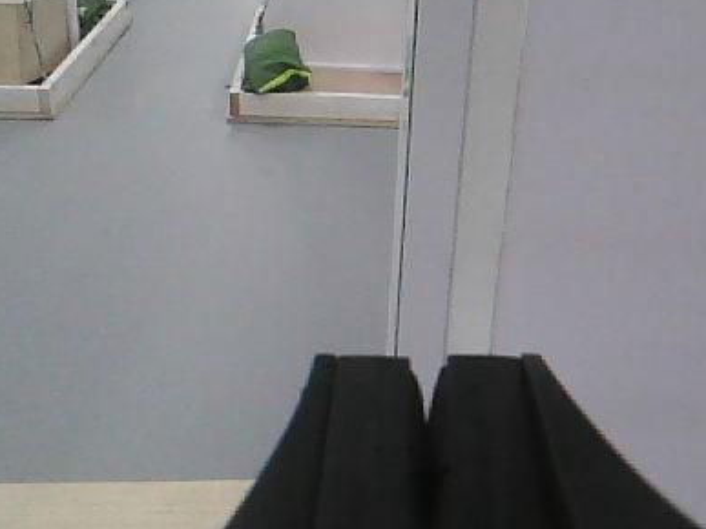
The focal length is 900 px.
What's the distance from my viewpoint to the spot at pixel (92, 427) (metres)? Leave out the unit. 1.44
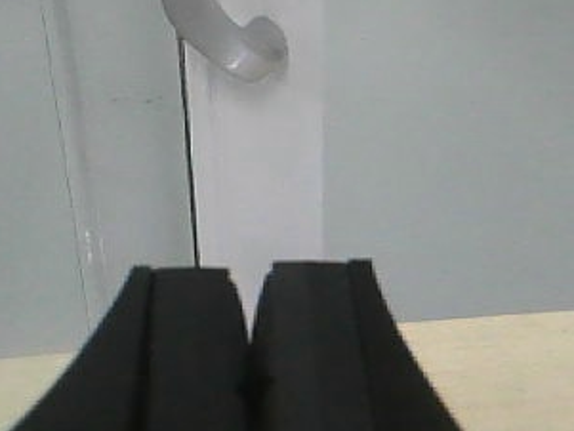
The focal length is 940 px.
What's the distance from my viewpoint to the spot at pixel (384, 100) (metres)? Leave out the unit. 2.03
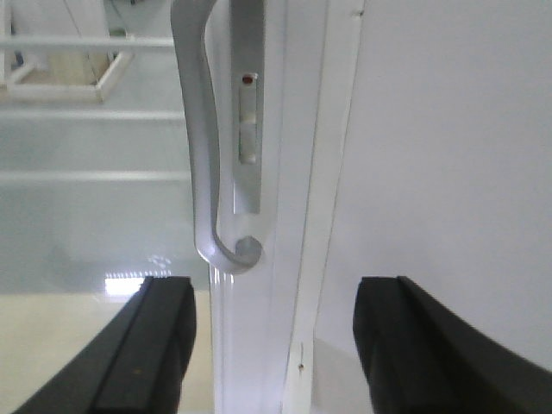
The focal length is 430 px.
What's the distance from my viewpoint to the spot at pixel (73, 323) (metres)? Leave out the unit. 1.23
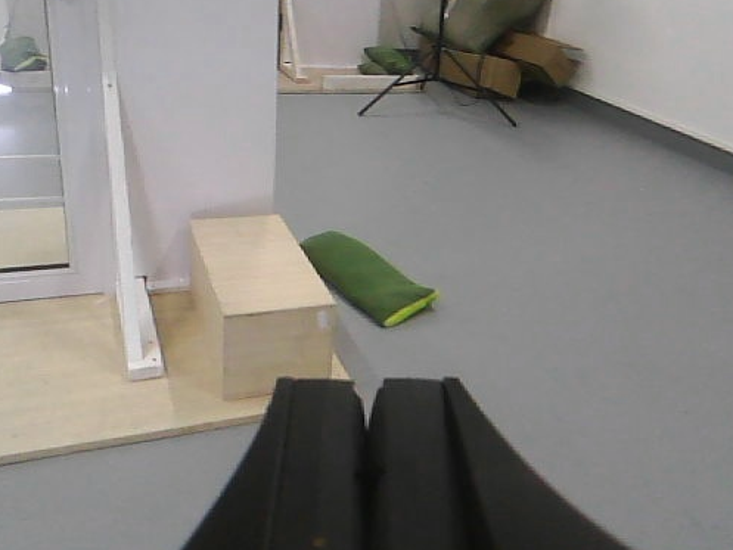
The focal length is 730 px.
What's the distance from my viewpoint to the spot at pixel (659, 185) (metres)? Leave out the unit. 3.07
